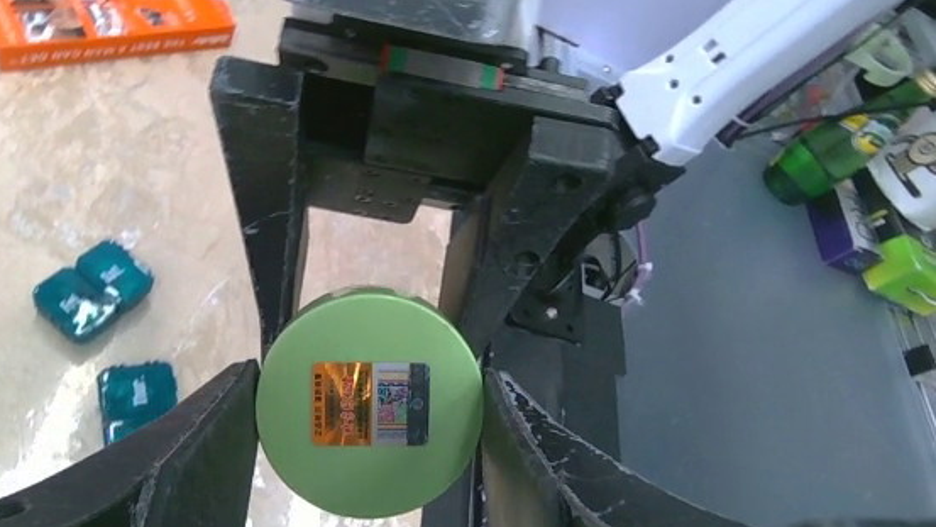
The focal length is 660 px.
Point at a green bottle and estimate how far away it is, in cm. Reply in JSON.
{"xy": [836, 148], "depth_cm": 71.0}
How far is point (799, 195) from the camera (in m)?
0.762
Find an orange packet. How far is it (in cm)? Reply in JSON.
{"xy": [46, 4], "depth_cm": 46.0}
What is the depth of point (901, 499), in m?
0.597
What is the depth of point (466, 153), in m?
0.185
